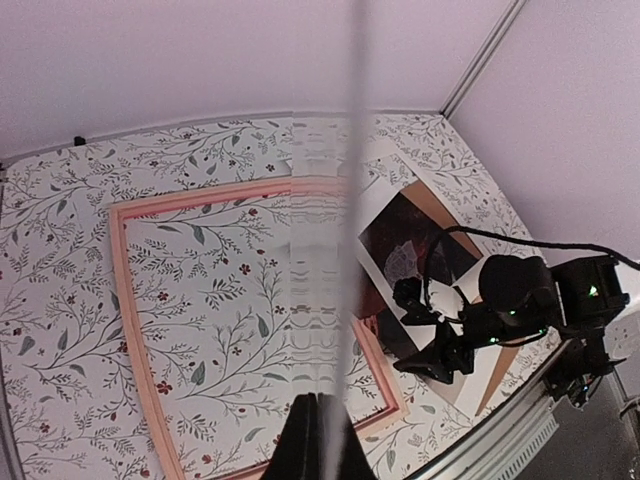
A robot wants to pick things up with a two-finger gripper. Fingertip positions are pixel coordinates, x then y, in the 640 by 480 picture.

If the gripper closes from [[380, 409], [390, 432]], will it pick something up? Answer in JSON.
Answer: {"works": true}

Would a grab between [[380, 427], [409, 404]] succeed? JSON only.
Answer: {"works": false, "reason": "slips"}

